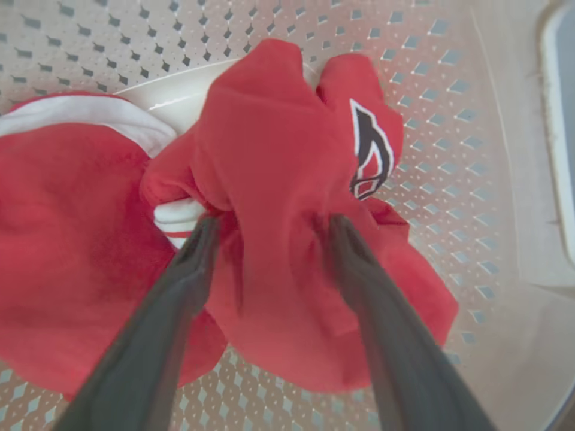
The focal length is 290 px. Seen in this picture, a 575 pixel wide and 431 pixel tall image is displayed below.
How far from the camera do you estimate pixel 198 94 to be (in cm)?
18.8

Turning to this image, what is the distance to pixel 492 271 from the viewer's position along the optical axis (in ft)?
0.536

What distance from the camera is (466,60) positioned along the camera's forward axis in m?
0.126

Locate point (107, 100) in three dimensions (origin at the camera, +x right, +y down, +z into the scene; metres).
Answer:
(-0.101, -0.065, 0.162)

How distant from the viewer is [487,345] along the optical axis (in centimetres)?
16.2

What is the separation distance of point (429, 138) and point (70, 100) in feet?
0.635

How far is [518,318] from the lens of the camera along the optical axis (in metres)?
0.151

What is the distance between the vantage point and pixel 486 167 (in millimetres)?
145

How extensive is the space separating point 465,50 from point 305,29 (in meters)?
0.074

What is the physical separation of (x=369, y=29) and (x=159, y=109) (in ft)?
0.436

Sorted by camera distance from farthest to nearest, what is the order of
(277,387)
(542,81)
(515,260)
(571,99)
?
(571,99) > (277,387) > (515,260) > (542,81)

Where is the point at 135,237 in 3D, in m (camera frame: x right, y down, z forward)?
(-0.080, 0.012, 0.154)

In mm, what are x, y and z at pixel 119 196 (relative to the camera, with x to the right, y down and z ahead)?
(-93, -11, 161)

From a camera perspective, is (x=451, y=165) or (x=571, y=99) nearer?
(x=451, y=165)

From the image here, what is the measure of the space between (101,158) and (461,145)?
19.2cm

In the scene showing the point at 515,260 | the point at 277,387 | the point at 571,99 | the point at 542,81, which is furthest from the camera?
the point at 571,99

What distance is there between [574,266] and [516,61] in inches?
3.52

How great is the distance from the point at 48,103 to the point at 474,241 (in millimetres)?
239

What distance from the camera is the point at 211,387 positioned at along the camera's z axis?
20.7 cm

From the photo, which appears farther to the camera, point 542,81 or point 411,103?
point 411,103

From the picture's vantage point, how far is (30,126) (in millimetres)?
142

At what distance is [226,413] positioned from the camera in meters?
0.195

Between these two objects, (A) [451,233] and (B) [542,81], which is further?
(A) [451,233]
